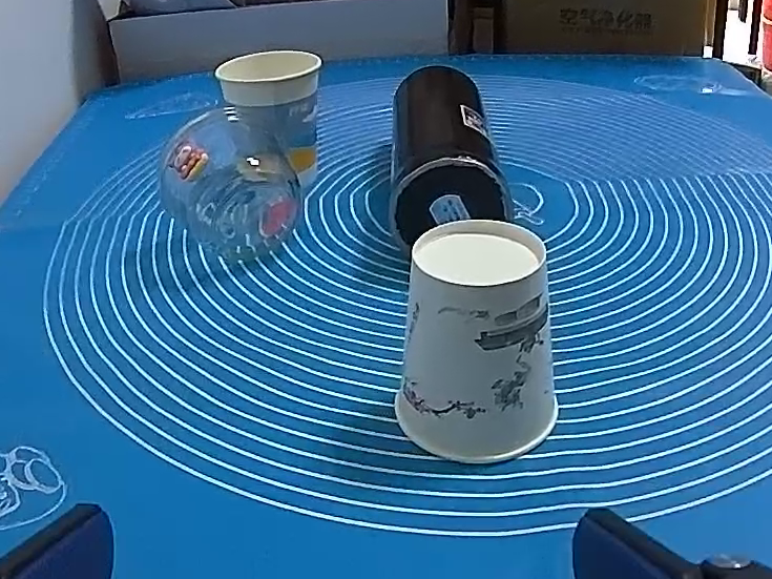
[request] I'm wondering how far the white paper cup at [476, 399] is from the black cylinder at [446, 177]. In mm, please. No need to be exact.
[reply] The 3D distance between the black cylinder at [446, 177] and the white paper cup at [476, 399] comes to 149 mm.
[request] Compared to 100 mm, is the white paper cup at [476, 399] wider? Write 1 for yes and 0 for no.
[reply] 0
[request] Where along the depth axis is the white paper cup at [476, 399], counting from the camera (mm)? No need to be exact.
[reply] In this image, the depth of the white paper cup at [476, 399] is roughly 296 mm.
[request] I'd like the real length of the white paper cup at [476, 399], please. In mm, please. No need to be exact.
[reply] At its longest, the white paper cup at [476, 399] measures roughly 96 mm.
